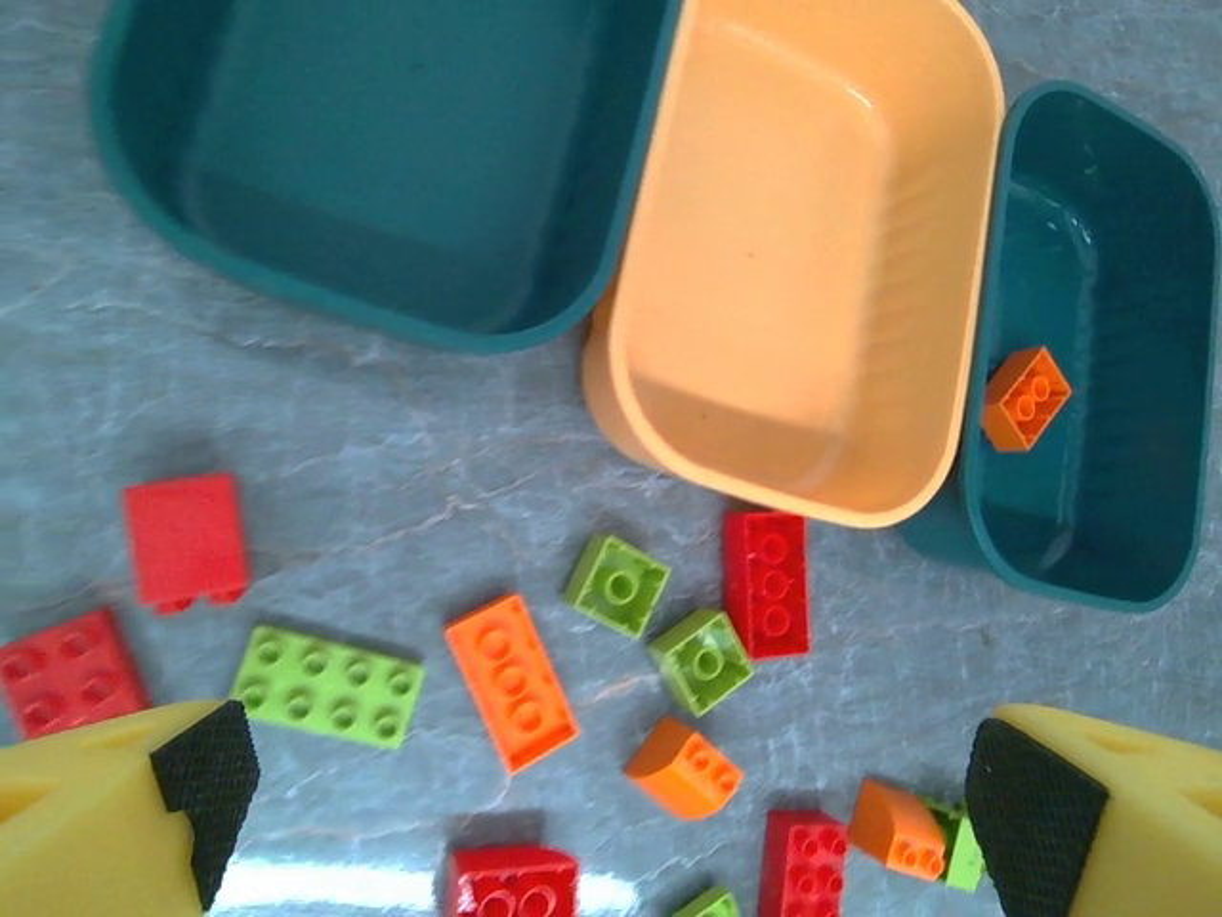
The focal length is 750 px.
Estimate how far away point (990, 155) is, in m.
0.336
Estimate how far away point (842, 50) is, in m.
0.364
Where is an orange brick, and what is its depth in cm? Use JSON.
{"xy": [510, 681], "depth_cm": 29.9}
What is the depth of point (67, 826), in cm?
6.2
